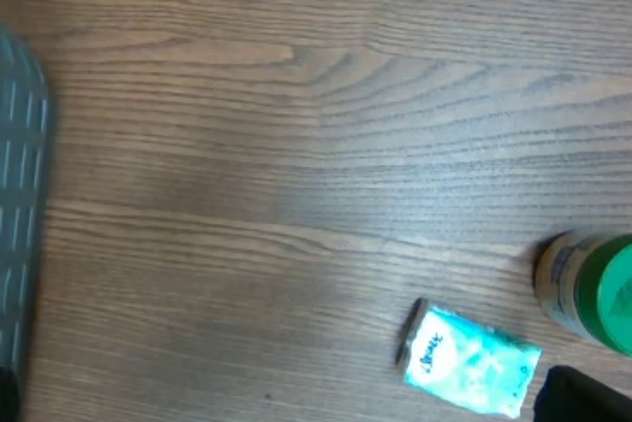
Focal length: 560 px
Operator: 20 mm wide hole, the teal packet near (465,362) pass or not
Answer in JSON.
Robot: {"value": false}
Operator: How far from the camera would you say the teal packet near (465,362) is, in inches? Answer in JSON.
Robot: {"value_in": 13.5}
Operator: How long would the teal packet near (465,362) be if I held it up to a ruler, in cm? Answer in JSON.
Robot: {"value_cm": 7.7}
